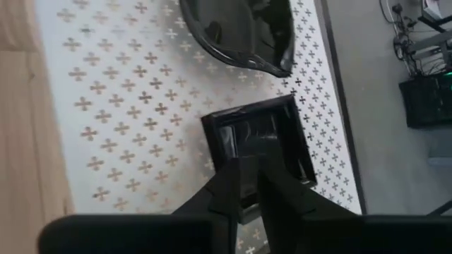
Query: From the jaws, how far left or right is the square plate seen at column 261, row 144?
Result: Right: 12 millimeters
Query: camera to the square plate seen at column 261, row 144 distance pls
A. 149 millimeters B. 70 millimeters C. 102 millimeters
Result: A
Query: how far is the rounded plate seen at column 236, row 32 away from the gripper tips
A. 95 millimeters B. 175 millimeters C. 323 millimeters D. 597 millimeters
Result: A
